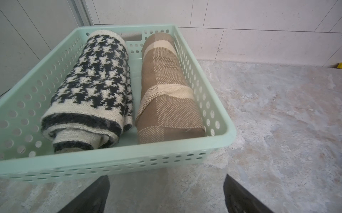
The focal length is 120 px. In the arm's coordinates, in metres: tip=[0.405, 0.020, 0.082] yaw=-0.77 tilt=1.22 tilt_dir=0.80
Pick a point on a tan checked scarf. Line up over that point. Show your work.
Tan checked scarf: pixel (166, 83)
Going straight down, the gripper lands at: (167, 196)
Offset right in the picture ≈ 0.000 m
Offset up in the picture ≈ 0.122 m
Picture right, in the arm's axes = (cos(yaw), sin(yaw)) = (cos(-0.77), sin(-0.77)) = (0.718, -0.696)
Picture up, in the arm's axes = (-sin(yaw), cos(yaw)) = (0.696, 0.718)
Move = offset right × picture right + offset up × picture up = 0.000 × (0.718, -0.696) + 0.122 × (0.696, 0.718) = (0.085, 0.088) m
Target = tip + move = (0.405, 0.020) + (0.085, 0.088) = (0.490, 0.108) m
Length of the move = √(0.085² + 0.088²) = 0.122 m
Lined up before moving (within 0.02 m)? 0.122 ≥ 0.02, so no
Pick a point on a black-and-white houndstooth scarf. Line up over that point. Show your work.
Black-and-white houndstooth scarf: pixel (92, 81)
Going straight down, the gripper lands at: (167, 196)
Offset right in the picture ≈ -0.111 m
Offset up in the picture ≈ 0.123 m
Picture right, in the arm's axes = (cos(yaw), sin(yaw)) = (cos(-0.77), sin(-0.77)) = (0.718, -0.696)
Picture up, in the arm's axes = (-sin(yaw), cos(yaw)) = (0.696, 0.718)
Move = offset right × picture right + offset up × picture up = -0.111 × (0.718, -0.696) + 0.123 × (0.696, 0.718) = (0.006, 0.166) m
Target = tip + move = (0.405, 0.020) + (0.006, 0.166) = (0.411, 0.186) m
Length of the move = √(0.006² + 0.166²) = 0.166 m
Lined up before moving (within 0.02 m)? 0.166 ≥ 0.02, so no
